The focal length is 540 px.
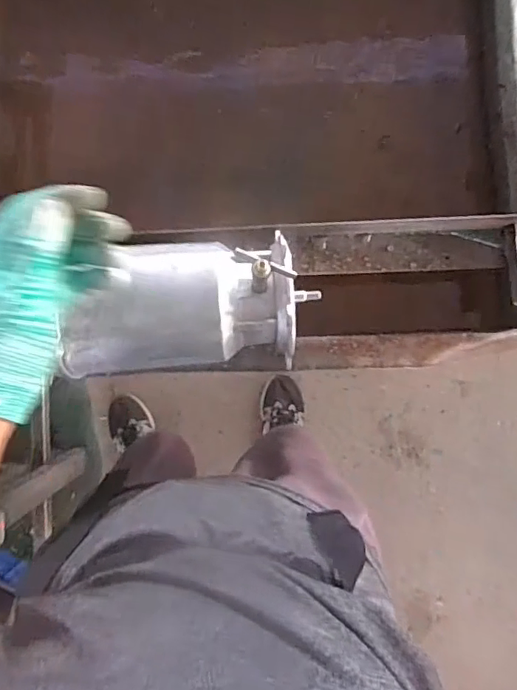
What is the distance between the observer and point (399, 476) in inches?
57.17

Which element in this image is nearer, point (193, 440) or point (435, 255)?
point (435, 255)

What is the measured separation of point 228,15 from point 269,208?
0.294 meters

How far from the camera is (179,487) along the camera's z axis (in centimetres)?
47.2

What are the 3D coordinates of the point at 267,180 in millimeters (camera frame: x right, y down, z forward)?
(14, -264, 824)

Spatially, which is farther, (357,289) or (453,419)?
(453,419)

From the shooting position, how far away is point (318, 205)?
2.713 feet

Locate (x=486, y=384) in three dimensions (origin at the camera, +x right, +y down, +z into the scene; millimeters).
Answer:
(586, 90, 1411)

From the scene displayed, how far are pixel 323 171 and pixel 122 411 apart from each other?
2.797 feet

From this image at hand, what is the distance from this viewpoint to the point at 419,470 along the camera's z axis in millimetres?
1452

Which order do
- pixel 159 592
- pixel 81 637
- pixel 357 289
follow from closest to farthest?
pixel 81 637, pixel 159 592, pixel 357 289

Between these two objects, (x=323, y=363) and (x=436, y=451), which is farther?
(x=436, y=451)

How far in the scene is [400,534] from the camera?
57.30 inches

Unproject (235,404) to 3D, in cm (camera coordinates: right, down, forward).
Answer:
(-6.2, 14.9, 147.4)

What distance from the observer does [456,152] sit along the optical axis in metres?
0.787

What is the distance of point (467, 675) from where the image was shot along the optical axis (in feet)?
4.663

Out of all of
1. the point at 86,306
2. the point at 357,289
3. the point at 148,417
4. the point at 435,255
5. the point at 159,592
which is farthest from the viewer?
the point at 148,417

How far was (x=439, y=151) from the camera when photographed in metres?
0.788

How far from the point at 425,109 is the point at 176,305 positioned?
1.698 feet

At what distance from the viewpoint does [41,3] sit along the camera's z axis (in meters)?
0.728

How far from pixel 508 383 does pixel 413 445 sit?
287mm

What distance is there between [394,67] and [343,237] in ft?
1.018

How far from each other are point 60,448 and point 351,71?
3.728 ft
